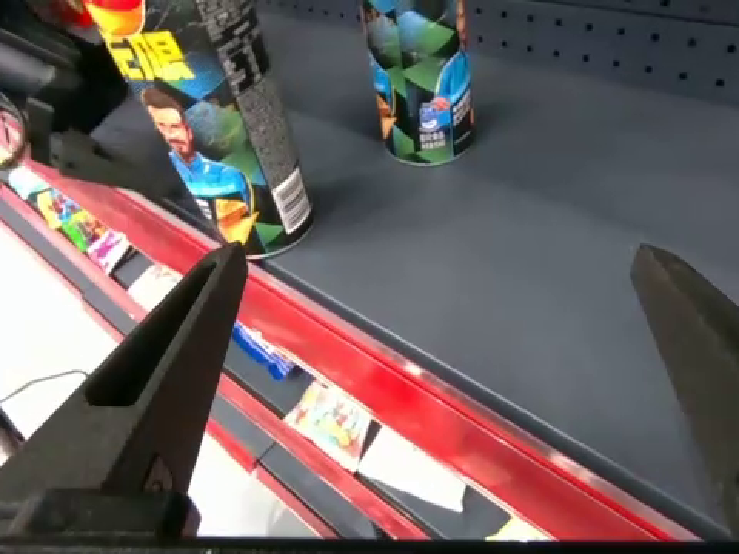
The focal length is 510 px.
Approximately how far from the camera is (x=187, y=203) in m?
0.37

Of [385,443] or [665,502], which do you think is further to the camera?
[385,443]

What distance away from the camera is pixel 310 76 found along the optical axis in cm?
48.0

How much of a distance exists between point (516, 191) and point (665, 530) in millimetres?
200

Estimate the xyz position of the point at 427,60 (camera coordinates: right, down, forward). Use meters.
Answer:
(0.033, -0.124, 0.288)

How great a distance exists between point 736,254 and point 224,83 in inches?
10.50

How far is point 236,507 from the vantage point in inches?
44.71

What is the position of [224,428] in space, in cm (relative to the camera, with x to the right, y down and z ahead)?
(-32.9, 34.5, 116.2)

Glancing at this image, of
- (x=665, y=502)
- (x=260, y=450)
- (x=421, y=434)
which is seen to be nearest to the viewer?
(x=665, y=502)

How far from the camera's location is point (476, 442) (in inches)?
8.83

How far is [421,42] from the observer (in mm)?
280

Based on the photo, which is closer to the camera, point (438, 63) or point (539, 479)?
point (539, 479)

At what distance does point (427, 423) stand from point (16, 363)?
1714mm

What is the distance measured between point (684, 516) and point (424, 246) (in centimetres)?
17.7

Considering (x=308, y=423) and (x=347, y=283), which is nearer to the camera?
(x=347, y=283)

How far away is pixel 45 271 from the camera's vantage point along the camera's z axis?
1754 millimetres

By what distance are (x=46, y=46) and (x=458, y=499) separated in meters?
0.56

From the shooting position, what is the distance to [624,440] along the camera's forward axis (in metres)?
0.20

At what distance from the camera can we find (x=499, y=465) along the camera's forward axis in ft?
0.72

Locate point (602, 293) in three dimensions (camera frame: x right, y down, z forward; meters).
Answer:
(0.118, 0.008, 0.249)

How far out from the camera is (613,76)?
382 mm

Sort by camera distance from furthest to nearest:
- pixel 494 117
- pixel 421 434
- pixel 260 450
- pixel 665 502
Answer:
pixel 260 450, pixel 494 117, pixel 421 434, pixel 665 502

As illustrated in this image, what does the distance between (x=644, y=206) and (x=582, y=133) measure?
8.4 cm
